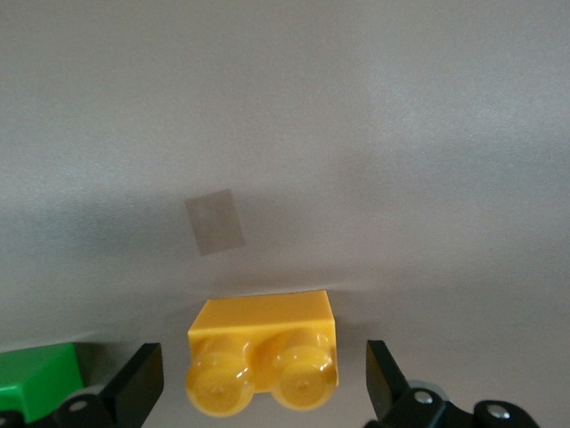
[request] Which of the surface at <394, 301> and the tabletop yellow block at pixel <264, 350> is at the greater distance from the camera?
[reply] the surface at <394, 301>
[request] Which of the surface at <321, 365> and the green brick at pixel <38, 382> is at the greater distance from the camera?
[reply] the green brick at pixel <38, 382>
[request] Which of the surface at <429, 84> and the surface at <238, 387> is at the greater distance from the camera?
[reply] the surface at <429, 84>
[request] Depth estimate for the surface at <398, 89>, please. (in m)
[reply] 0.167 m
[request] Find the distance between the surface at <493, 24> and the camera. (in m)
[reply] 0.164 m
[request] dist the surface at <321, 365> to the tabletop yellow block at pixel <264, 350>, in m?
[reply] 0.026 m
[request] how far away is the green brick at pixel <38, 382> from the surface at <493, 24>
(in m)
[reply] 0.269 m
